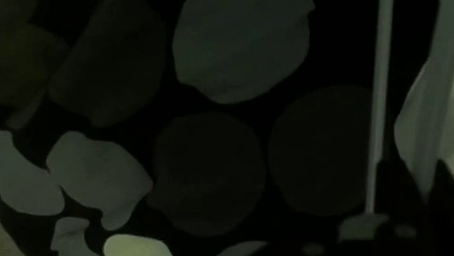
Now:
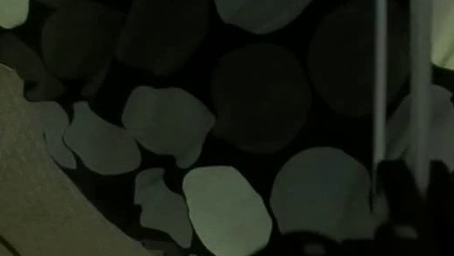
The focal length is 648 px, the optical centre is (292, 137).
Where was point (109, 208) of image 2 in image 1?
[24, 243]
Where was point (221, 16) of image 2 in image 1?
[178, 74]
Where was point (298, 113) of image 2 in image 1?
[247, 200]
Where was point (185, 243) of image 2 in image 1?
out of view
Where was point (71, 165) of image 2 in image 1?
out of view
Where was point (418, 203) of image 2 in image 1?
on the gripper
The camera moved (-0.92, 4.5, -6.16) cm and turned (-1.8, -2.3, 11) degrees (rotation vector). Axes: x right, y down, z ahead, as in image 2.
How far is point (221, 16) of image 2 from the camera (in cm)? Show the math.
Match in image 1: (178, 74)
Lens distortion: small
With the camera's turn undone = (178, 74) rotated by (1.8, 2.3, -11) degrees = (192, 74)
Shift in y = 74 - 16 = 58 px
Pixels from centre = 74 - 137 = -63 px
Depth = (focal length * move down - pixels from centre * move ahead) / shift = (648 * 4.5 - (-63) * (-6.16)) / 58 = (2916 - 388.08) / 58 = 2527.92 / 58 = 43.6 cm
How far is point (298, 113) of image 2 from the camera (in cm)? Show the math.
Match in image 1: (247, 200)
Lens distortion: small
With the camera's turn undone = (247, 200) rotated by (1.8, 2.3, -11) degrees = (284, 184)
Shift in y = 184 - 113 = 71 px
Pixels from centre = 184 - 137 = 47 px
Depth = (focal length * move down - pixels from centre * move ahead) / shift = (648 * 4.5 - 47 * (-6.16)) / 71 = (2916 - (-289.52)) / 71 = 3205.52 / 71 = 45.1 cm
